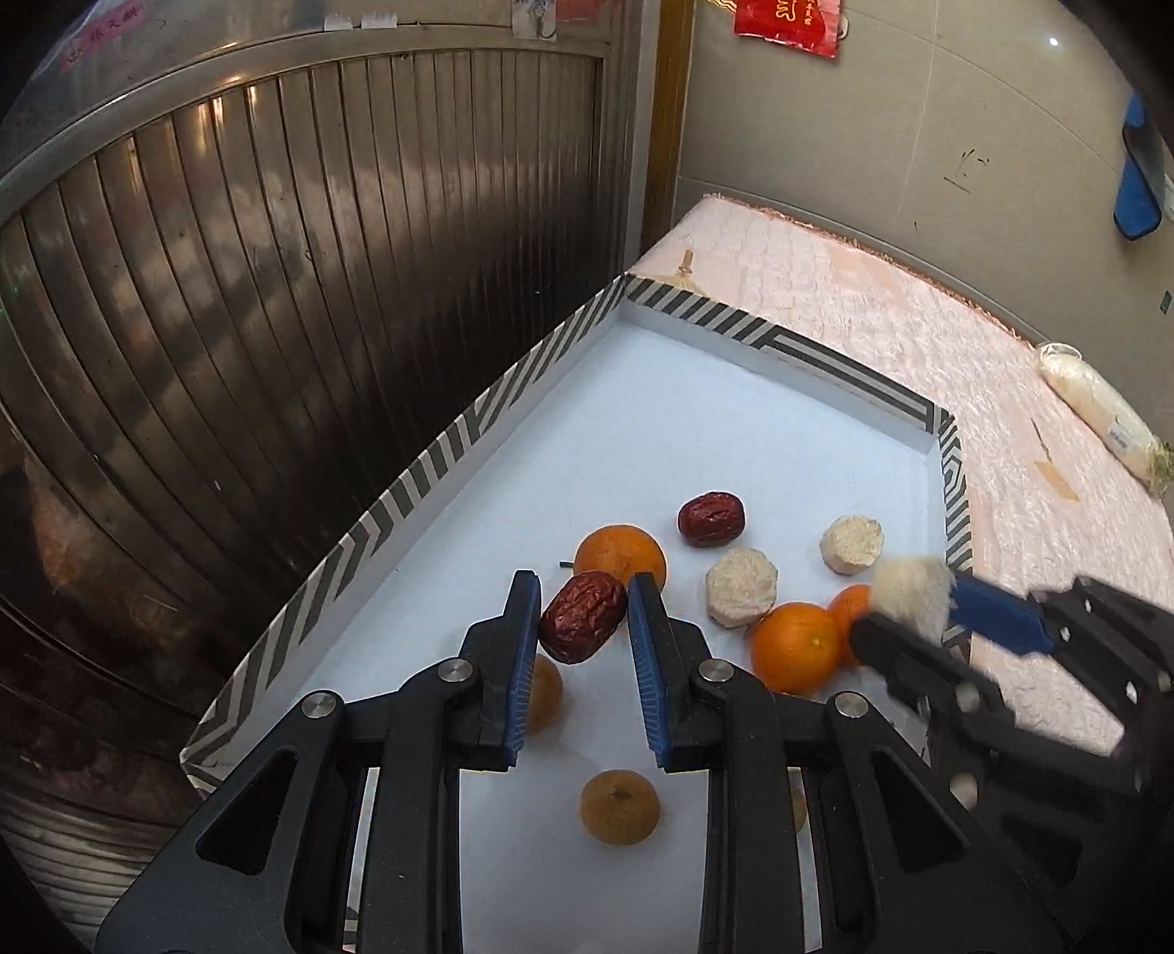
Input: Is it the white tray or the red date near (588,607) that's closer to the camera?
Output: The red date
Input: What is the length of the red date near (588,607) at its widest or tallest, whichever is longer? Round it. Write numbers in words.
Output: Three centimetres
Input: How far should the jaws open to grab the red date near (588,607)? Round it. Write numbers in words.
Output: Two centimetres
